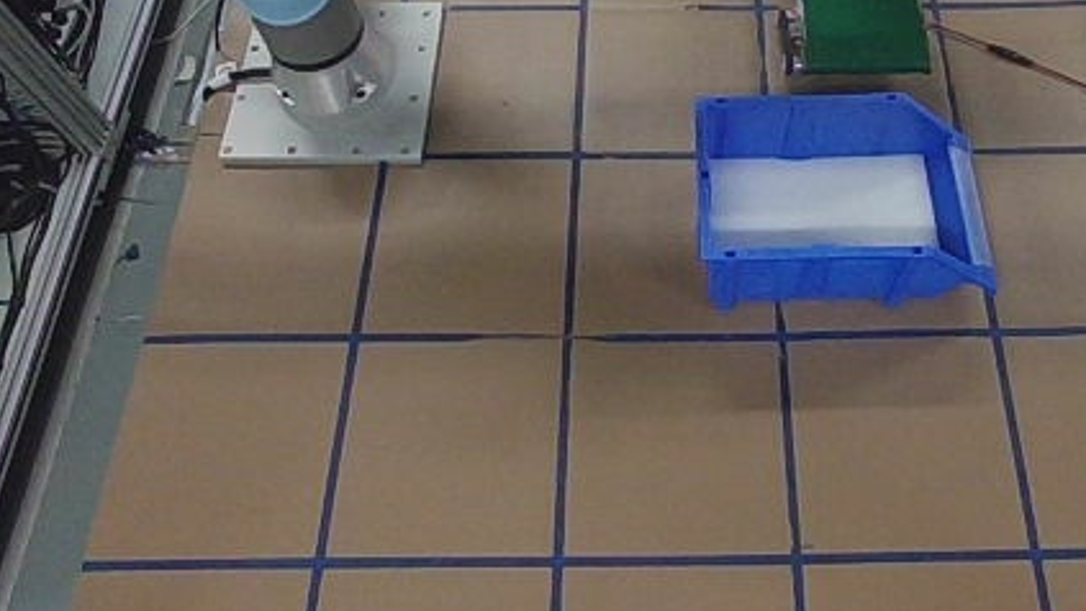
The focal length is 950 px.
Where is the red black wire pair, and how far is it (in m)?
(1015, 60), 1.246 m
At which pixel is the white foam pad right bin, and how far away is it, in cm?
(758, 201), 111.4 cm
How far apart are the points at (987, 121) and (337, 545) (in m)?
0.90
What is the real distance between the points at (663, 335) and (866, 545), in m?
0.30
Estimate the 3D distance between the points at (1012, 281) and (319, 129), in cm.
85.7
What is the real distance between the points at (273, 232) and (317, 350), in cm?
16.7
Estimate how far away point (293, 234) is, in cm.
112.7
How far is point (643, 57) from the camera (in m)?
1.25
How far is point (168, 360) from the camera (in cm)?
105.5
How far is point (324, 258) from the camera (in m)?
1.12
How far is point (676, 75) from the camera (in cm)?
124.2
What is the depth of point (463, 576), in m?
0.94
